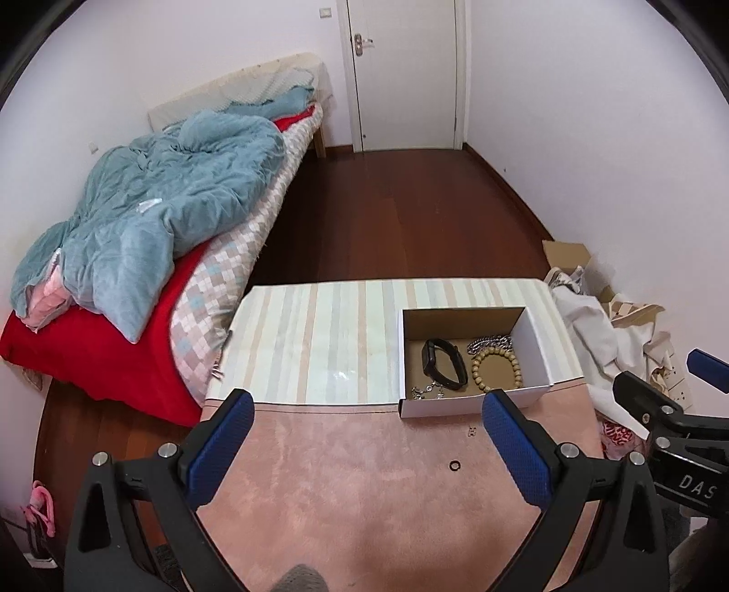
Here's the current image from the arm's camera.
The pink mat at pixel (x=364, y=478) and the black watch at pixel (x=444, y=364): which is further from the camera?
Probably the black watch.

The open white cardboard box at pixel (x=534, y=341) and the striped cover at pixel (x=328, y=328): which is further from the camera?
Probably the striped cover.

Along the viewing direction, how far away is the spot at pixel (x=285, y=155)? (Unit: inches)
About 37.5 in.

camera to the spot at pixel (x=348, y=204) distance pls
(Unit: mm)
That's 1509 mm.

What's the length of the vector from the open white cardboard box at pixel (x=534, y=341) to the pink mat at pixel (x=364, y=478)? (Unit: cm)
~27.0 cm

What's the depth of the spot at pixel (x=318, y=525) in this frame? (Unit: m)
0.249 m.

